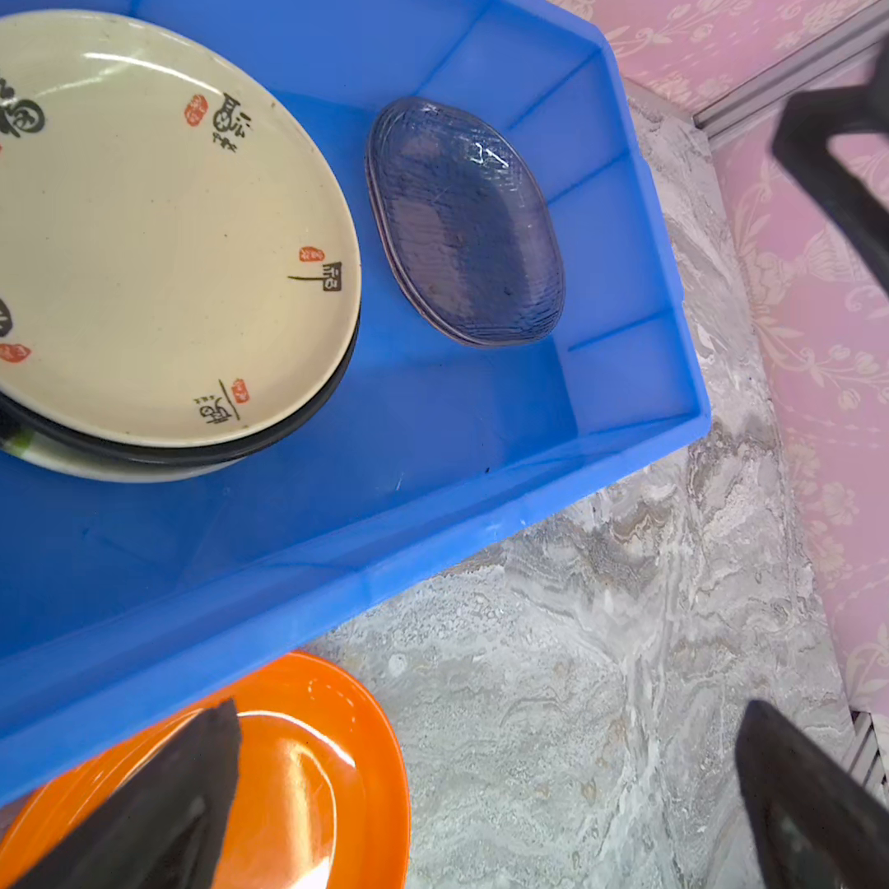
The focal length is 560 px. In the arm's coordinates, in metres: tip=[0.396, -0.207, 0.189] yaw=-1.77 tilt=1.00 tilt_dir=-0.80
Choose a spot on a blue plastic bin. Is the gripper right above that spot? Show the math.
Blue plastic bin: at (182, 582)
Going straight down, the gripper lands at: (192, 660)
Error right in the picture ≈ -0.008 m
Error up in the picture ≈ 0.028 m
Picture right, in the arm's axes = (cos(yaw), sin(yaw)) = (cos(-1.77), sin(-1.77)) = (-0.198, -0.980)
Picture up, in the arm's axes = (-sin(yaw), cos(yaw)) = (0.980, -0.198)
Move = error right · picture right + error up · picture up = -0.008 · (-0.198, -0.980) + 0.028 · (0.980, -0.198) = (0.029, 0.002) m
Goal = tip + move = (0.396, -0.207) + (0.029, 0.002) = (0.425, -0.205) m
Length of the move = √(0.029² + 0.002²) = 0.029 m
Lined up (within 0.02 m)? 0.029 ≥ 0.02, so no
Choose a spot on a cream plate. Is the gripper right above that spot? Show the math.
Cream plate: at (114, 230)
Going straight down, the gripper lands at: (192, 660)
Error right in the picture ≈ -0.053 m
Error up in the picture ≈ 0.143 m
Picture right, in the arm's axes = (cos(yaw), sin(yaw)) = (cos(-1.77), sin(-1.77)) = (-0.198, -0.980)
Picture up, in the arm's axes = (-sin(yaw), cos(yaw)) = (0.980, -0.198)
Move = error right · picture right + error up · picture up = -0.053 · (-0.198, -0.980) + 0.143 · (0.980, -0.198) = (0.151, 0.024) m
Goal = tip + move = (0.396, -0.207) + (0.151, 0.024) = (0.547, -0.183) m
Length of the move = √(0.151² + 0.024²) = 0.153 m
Lined up (within 0.02 m)? 0.153 ≥ 0.02, so no
